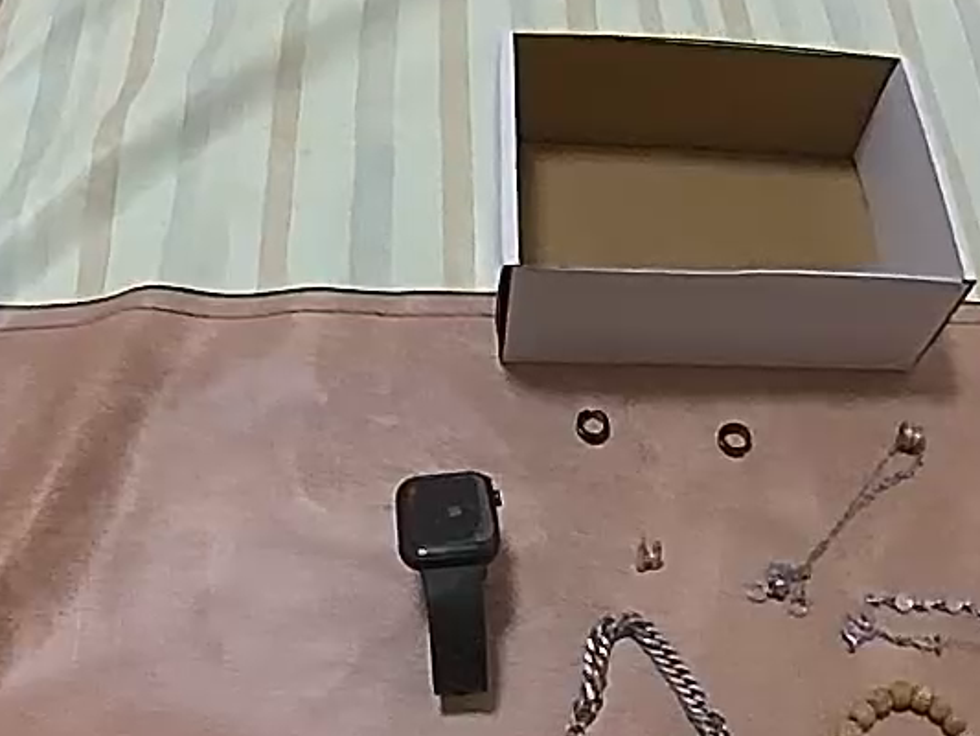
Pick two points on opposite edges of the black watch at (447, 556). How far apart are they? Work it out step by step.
Real size ≈ 7.7 cm
Endpoints: (447, 473), (447, 696)
Apparent size = 696 - 473 = 223 px
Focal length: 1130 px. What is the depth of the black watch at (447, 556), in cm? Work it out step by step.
Distance = focal length * real size / apparent size = 1130 * 7.7 / 223 = 39.0 cm
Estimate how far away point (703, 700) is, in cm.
39.4
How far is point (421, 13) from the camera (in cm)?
54.6
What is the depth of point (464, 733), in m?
0.392
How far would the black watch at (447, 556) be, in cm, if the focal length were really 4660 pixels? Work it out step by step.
Distance = focal length * real size / apparent size = 4660 * 7.7 / 223 = 160.9 cm
